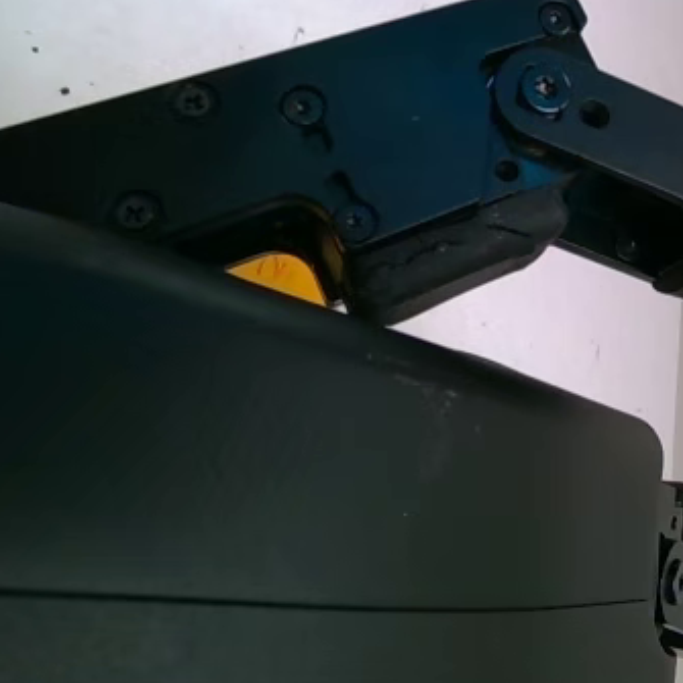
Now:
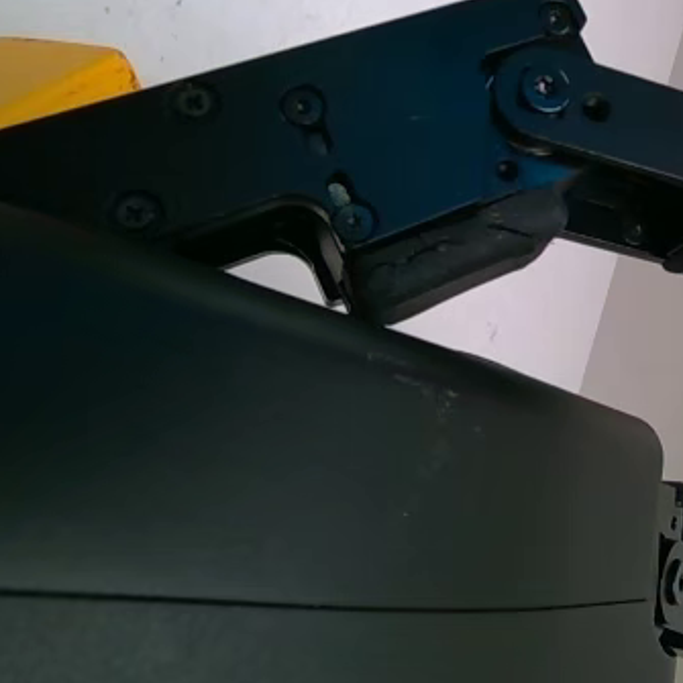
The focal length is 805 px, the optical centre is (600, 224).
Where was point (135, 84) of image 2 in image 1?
hidden
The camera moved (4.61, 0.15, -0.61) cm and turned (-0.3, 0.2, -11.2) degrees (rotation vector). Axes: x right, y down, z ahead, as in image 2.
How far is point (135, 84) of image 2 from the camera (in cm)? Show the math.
Same point in image 1: hidden, so can't triangulate
Estimated depth ≈ 19.6 cm
